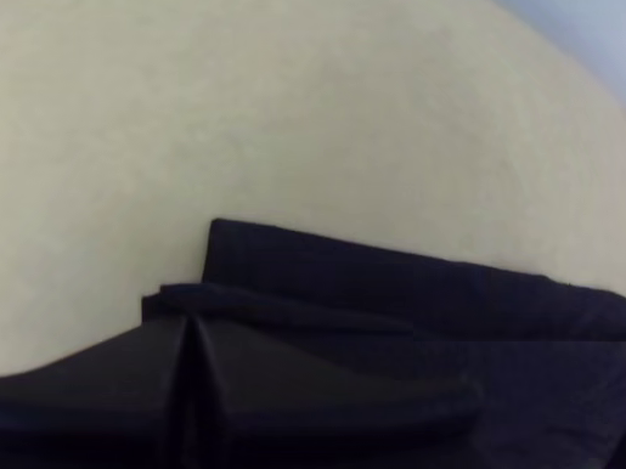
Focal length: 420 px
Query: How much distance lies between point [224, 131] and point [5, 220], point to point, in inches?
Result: 4.2
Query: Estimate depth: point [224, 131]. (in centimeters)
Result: 18.4
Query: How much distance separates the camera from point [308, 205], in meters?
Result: 0.193
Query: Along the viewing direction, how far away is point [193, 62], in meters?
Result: 0.184
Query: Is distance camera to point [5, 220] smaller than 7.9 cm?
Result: no
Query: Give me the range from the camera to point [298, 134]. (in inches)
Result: 7.8
